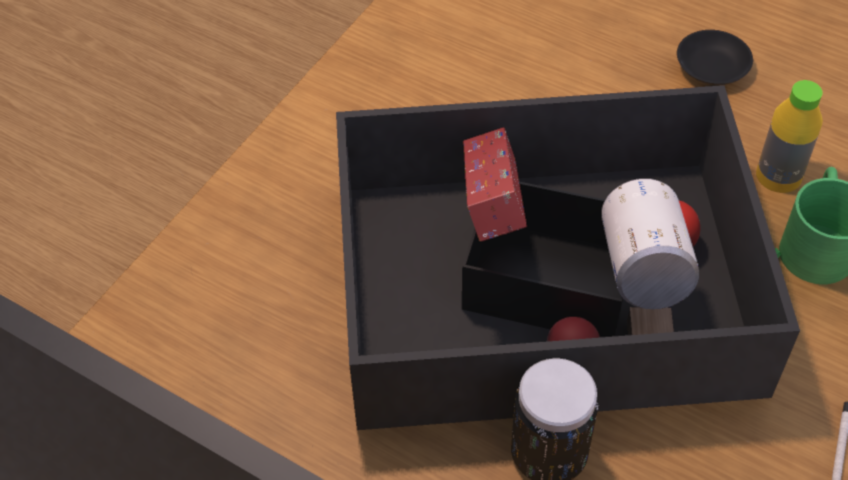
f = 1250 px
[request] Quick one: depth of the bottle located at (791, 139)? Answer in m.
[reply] Approximately 1.29 metres
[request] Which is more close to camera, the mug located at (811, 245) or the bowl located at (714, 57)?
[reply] The mug
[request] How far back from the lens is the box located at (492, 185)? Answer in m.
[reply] Approximately 1.14 metres
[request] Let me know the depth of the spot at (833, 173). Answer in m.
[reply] Approximately 1.28 metres
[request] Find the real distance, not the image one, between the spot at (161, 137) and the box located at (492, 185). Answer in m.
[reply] Approximately 1.66 metres
